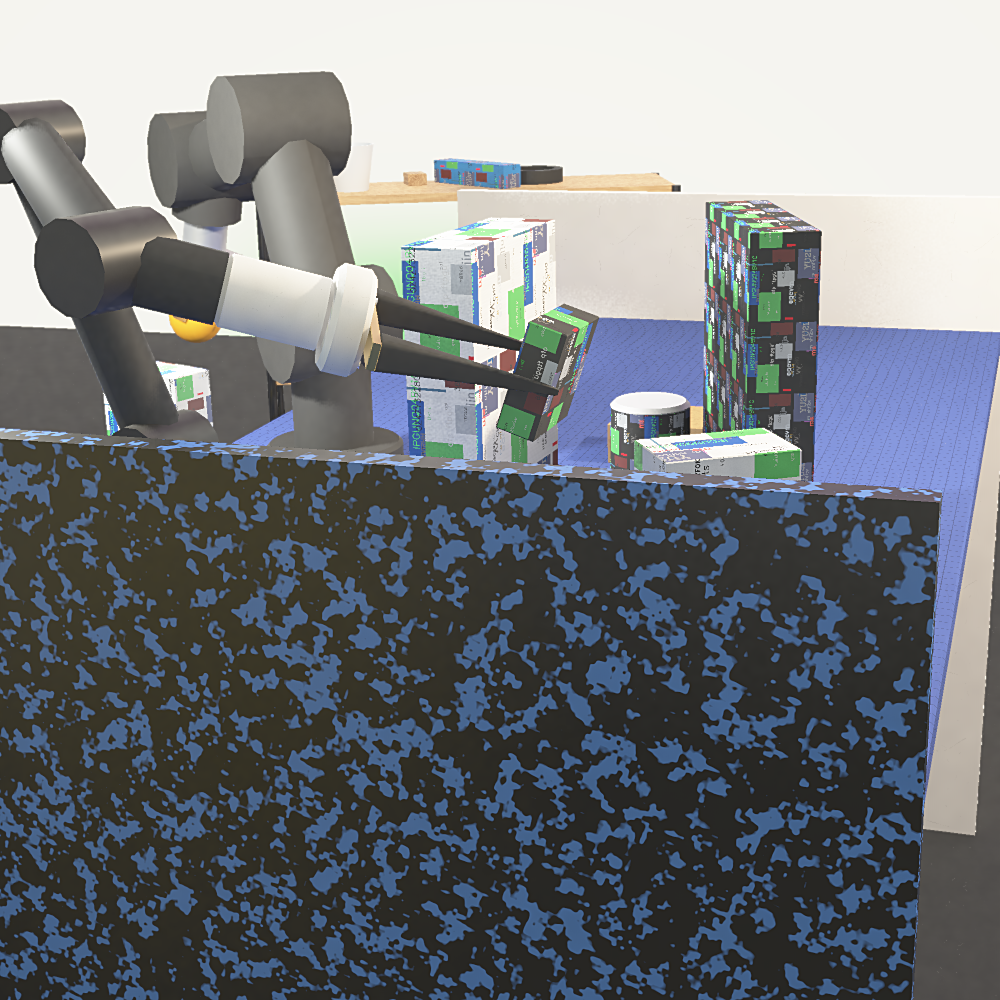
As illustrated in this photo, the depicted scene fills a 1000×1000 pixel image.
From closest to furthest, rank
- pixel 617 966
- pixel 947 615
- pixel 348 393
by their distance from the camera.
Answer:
pixel 617 966 < pixel 947 615 < pixel 348 393

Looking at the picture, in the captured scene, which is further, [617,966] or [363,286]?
[363,286]

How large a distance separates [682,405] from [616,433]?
66 mm

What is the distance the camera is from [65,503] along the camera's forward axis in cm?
90.6

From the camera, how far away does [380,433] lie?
1.720 metres

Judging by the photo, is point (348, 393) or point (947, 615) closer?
point (947, 615)

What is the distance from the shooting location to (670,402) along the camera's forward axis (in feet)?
4.941

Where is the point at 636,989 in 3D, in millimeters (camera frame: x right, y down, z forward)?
(73, 263, 880)

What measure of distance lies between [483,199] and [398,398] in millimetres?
594

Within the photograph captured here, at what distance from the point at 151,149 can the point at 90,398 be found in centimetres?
375.1

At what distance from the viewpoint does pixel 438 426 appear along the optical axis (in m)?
1.297

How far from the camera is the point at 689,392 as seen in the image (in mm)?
2013

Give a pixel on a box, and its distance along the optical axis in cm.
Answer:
(761, 323), 130.4 cm

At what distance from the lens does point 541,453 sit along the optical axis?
141.7cm

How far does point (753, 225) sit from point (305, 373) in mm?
508

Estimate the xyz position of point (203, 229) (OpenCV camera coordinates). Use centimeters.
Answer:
(-35.0, -31.9, 193.1)

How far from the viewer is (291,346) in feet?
5.249

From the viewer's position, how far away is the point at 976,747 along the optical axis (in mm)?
2506
